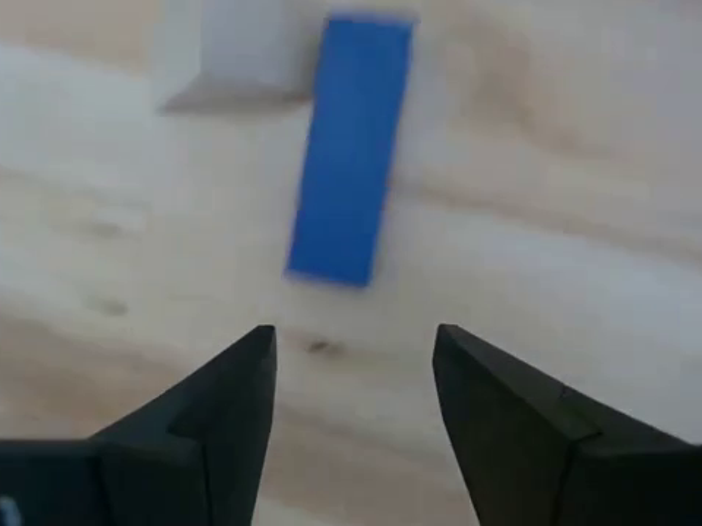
Input: 8 inches — is the surface at (543, 47) closer than that to the camera? Answer yes or no.
Output: yes
Input: In this picture, how far from the camera is the surface at (97, 195)? A rough figure will do.
Output: approx. 6 inches
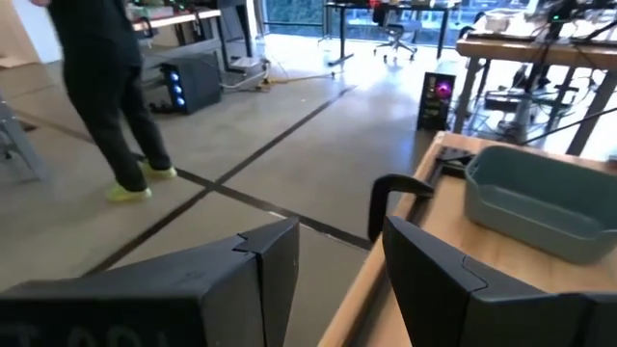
Input: 60 inches — is the surface at (279, 148) closer than that to the camera? Answer yes or no.
Output: no
Input: In this picture, how far from the camera is the surface at (219, 85)? A rough figure will do.
Output: approx. 127 inches
